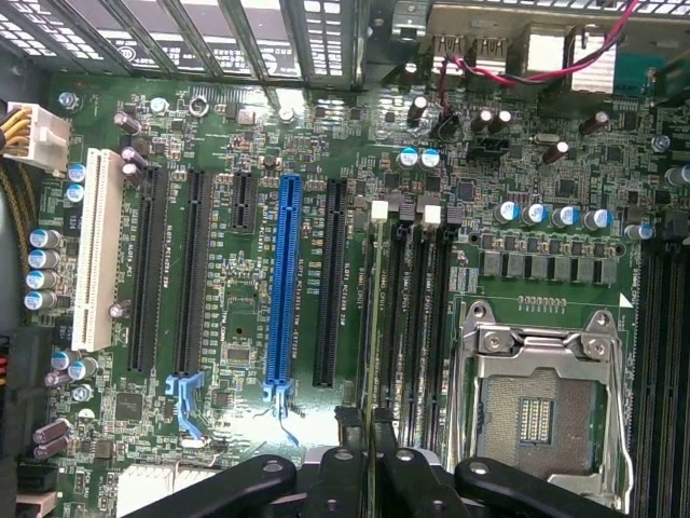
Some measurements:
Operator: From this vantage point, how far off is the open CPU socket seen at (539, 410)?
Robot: 18.7 centimeters
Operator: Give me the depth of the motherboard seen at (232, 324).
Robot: 19.0 centimeters
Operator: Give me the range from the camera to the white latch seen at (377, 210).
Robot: 17.3 centimeters
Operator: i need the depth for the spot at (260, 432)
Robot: 18.9 centimeters
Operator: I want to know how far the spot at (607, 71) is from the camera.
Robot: 16.3 centimeters
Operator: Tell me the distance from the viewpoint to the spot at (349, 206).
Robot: 19.1 centimeters
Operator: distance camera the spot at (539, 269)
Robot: 18.8 centimeters
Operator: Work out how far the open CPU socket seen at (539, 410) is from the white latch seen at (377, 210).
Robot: 11.4 centimeters
